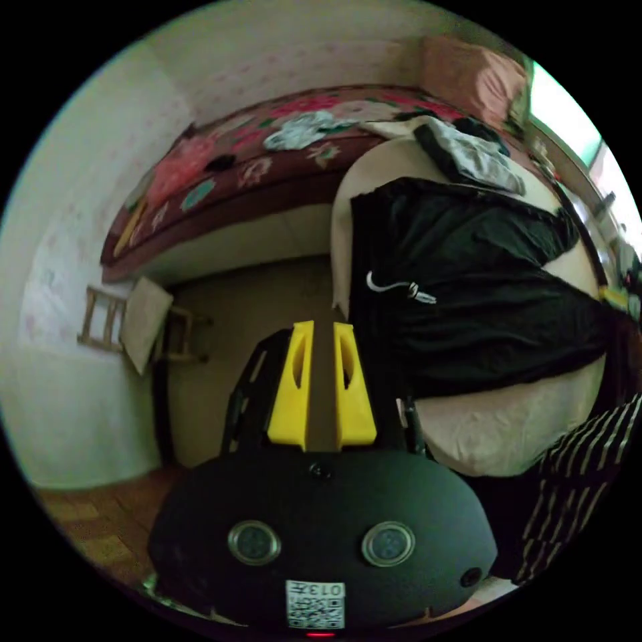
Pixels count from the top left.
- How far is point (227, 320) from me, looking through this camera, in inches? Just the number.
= 55.2
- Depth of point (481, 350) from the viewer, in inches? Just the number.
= 10.8
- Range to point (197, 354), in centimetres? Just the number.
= 138.9
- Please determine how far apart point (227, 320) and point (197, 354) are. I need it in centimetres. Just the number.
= 41.5
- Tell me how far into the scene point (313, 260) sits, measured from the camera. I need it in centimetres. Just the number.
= 137.6
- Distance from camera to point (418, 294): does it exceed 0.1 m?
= Yep
